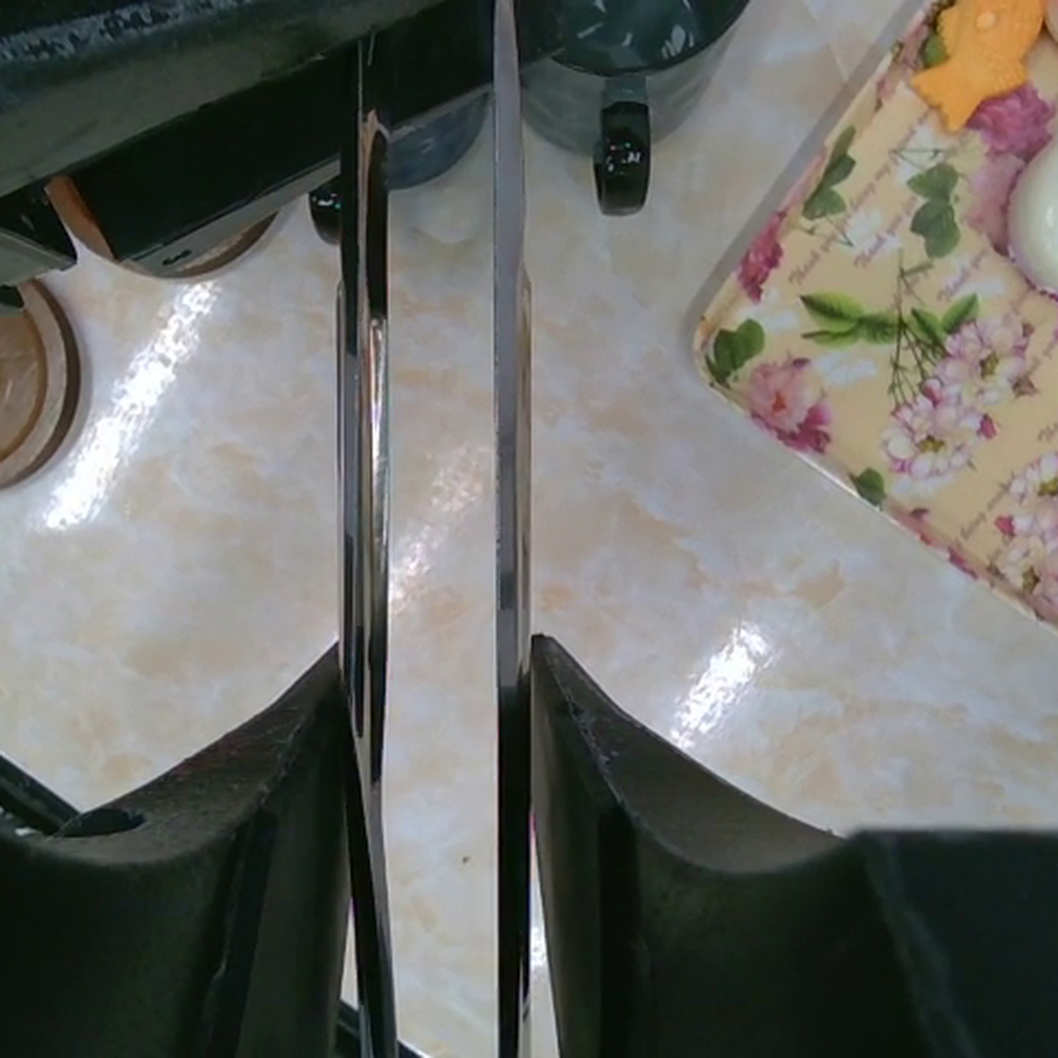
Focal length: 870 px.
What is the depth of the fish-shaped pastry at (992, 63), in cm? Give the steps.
Actual size ≈ 3.3 cm
Edge pixels: (945, 43), (1026, 78)
Size in pixels = √((1026 − 945)² + (78 − 43)²) = 88 px
Depth = focal length × actual size ÷ size in pixels = 870 × 3.3 ÷ 88 = 32.6 cm
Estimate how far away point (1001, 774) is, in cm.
36.1
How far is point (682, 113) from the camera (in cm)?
32.8
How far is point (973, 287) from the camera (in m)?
0.34
